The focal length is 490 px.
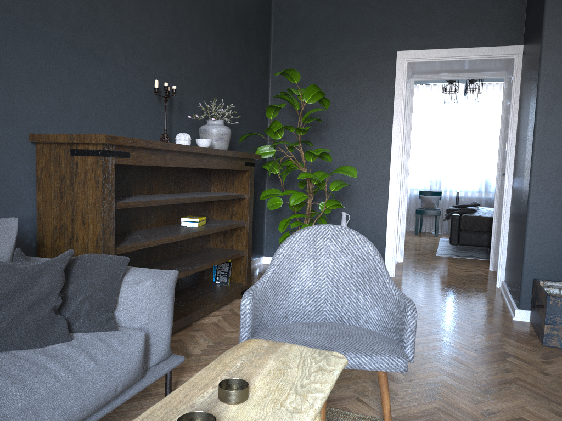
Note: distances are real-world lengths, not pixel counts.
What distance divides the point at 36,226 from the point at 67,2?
1.19m

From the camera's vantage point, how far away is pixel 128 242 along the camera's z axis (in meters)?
2.68

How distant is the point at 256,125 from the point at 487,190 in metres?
5.53

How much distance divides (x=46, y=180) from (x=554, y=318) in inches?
119

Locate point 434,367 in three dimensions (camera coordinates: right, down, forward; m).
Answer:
(0.84, 0.81, 2.65)

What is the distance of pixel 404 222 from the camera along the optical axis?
19.3ft

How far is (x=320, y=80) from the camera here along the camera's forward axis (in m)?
5.16

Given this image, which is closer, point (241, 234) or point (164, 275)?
point (164, 275)

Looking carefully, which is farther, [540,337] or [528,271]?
[528,271]

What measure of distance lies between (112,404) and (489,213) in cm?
603

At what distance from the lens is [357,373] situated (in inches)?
99.9

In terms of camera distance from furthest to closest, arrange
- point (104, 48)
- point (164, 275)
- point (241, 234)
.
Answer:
point (241, 234)
point (104, 48)
point (164, 275)

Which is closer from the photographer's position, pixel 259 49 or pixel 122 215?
pixel 122 215

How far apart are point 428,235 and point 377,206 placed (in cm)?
407

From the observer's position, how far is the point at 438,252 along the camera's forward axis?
675 cm

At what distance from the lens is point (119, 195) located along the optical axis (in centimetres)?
300

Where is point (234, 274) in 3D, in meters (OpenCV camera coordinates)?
(-0.40, 0.48, 4.11)

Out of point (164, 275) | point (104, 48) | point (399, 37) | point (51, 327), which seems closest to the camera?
point (51, 327)

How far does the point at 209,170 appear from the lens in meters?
4.08

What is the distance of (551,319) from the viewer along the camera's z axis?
3.03 metres

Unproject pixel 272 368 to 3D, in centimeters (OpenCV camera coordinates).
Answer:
(-2, 37, 119)

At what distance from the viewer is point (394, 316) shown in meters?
1.86

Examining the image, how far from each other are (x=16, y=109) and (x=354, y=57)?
3.56m
